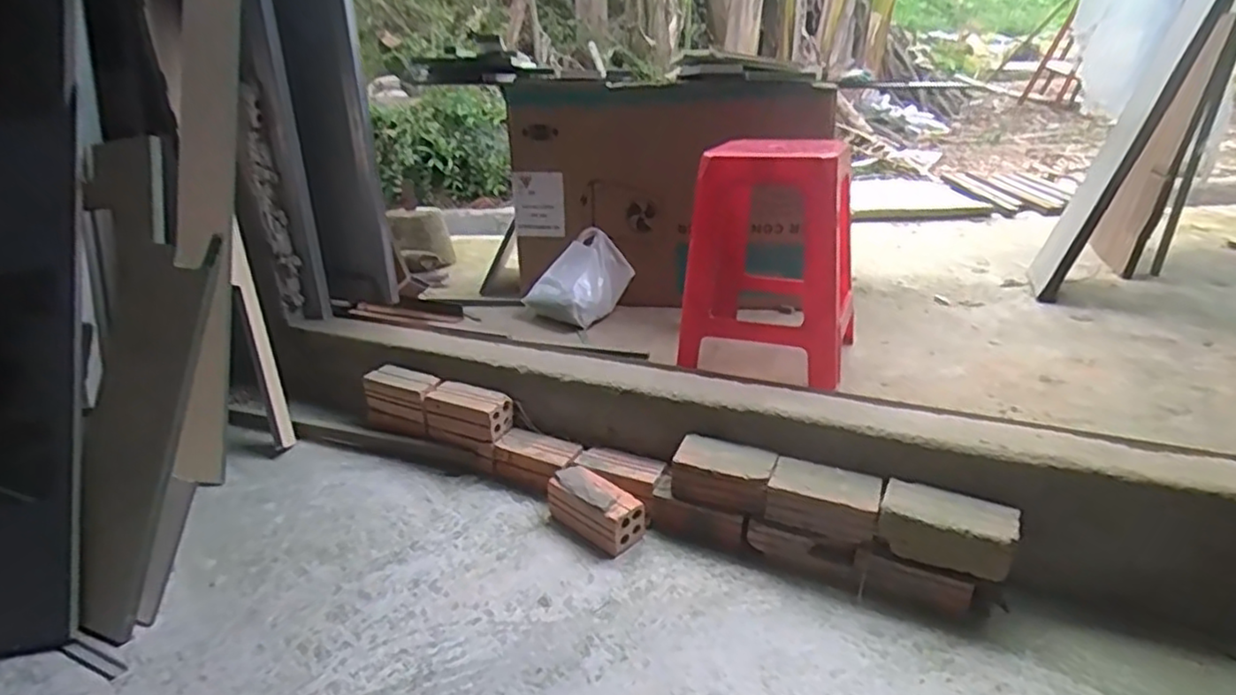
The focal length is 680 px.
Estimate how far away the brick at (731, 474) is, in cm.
119.2
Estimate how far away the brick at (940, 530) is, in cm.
104.4
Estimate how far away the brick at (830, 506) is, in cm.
112.0
